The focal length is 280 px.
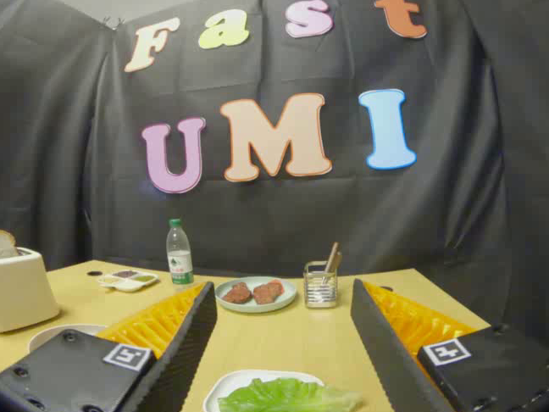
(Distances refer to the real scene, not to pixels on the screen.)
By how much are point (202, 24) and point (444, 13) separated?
107.7 centimetres

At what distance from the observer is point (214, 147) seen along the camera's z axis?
38.34 inches

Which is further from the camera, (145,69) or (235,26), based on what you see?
(145,69)

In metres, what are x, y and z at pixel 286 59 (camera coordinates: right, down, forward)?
(0.040, -0.619, 0.897)

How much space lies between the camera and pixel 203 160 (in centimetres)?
98.8

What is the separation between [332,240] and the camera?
91.3 cm

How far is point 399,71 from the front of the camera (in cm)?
81.5

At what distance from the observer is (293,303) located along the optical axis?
635 mm

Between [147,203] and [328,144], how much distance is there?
75.0 cm

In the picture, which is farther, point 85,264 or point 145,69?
point 145,69

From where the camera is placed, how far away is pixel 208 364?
382mm

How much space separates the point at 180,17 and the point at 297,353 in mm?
1518

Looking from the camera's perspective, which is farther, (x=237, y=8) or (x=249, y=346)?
(x=237, y=8)

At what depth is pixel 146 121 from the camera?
40.86 inches

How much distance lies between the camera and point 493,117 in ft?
2.332

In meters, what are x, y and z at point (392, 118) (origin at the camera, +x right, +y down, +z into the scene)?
(0.400, -0.334, 0.834)

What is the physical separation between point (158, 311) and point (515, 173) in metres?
1.044
